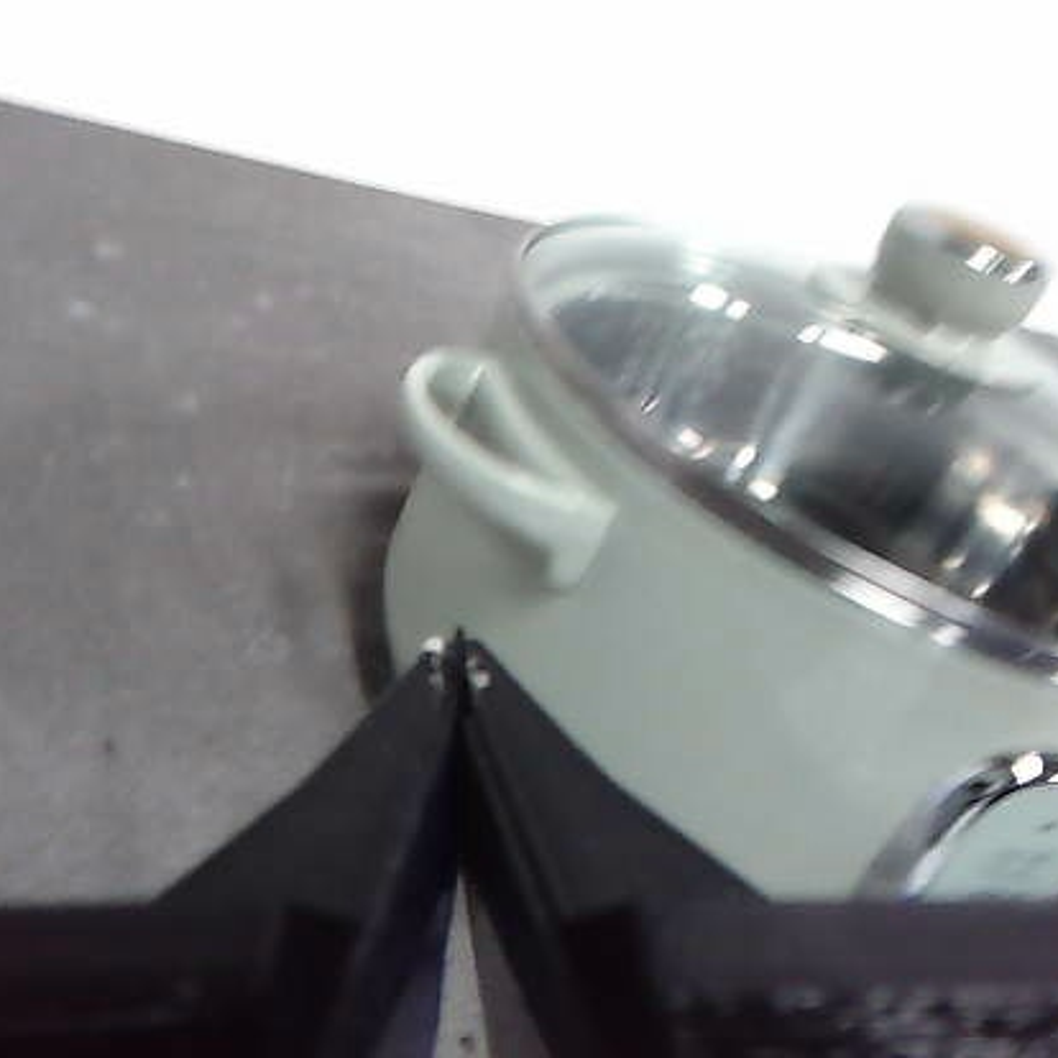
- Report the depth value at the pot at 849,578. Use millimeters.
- Its depth is about 252mm.
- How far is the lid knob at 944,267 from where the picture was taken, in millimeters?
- Depth: 315mm.
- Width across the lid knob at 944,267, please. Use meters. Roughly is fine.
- 0.04m
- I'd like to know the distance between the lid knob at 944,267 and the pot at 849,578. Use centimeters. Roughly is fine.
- Estimated: 11cm.
